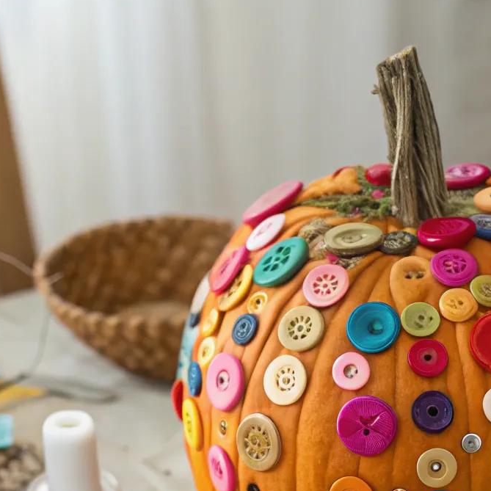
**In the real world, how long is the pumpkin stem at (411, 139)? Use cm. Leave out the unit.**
7.2

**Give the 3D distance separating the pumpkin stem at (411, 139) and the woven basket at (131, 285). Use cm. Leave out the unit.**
37.3

